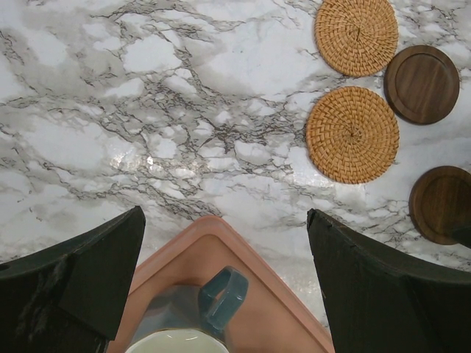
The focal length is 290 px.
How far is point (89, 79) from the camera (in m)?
0.293
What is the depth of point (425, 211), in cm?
32.2
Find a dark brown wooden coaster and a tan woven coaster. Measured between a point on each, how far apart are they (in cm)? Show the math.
Dark brown wooden coaster: pixel (421, 77), depth ≈ 32.3 cm
Tan woven coaster: pixel (352, 130), depth ≈ 31.5 cm
Difference across the image ≈ 10.3 cm
Depth difference = 32.3 − 31.5 = 0.8 cm
Distance = √(difference across the image² + depth difference²) = √(10.3² + 0.8²) = 10.3 cm
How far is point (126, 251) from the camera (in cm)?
12.7
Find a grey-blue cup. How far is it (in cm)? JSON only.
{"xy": [182, 307], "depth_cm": 20.7}
